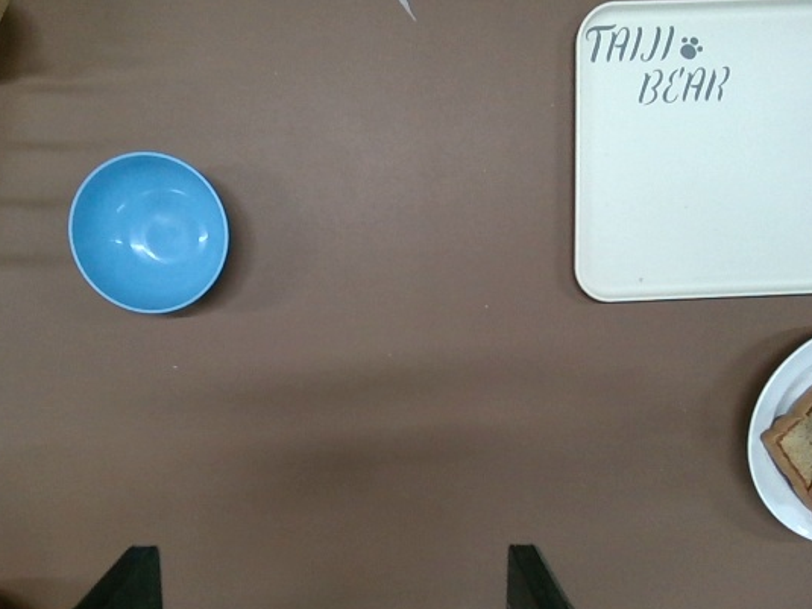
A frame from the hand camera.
**How far is the slice @ (799, 441) from where the picture was taken? Tell me briefly.**
Maybe 54.0 cm.

**Width across the blue bowl, please. Tell me briefly.**
13.1 cm, roughly.

**Give the depth of the blue bowl relative to the camera. Tell me briefly.**
Roughly 52.8 cm.

**Can you tell how far the white plate @ (714, 123) is from the camera? Answer in a sentence.**
Its depth is about 53.6 cm.

